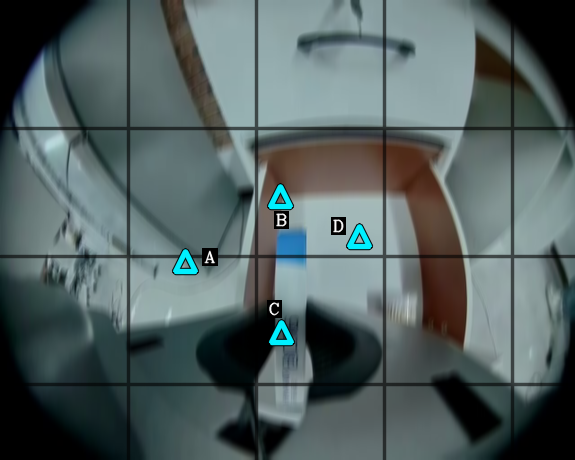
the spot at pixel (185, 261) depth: 19 inches
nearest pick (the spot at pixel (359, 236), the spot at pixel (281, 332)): the spot at pixel (281, 332)
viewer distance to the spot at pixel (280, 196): 11 inches
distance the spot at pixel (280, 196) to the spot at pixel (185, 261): 20 inches
